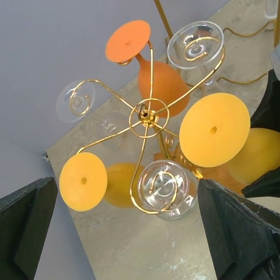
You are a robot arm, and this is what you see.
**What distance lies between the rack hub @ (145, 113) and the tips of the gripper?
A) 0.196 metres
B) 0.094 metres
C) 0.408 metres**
A

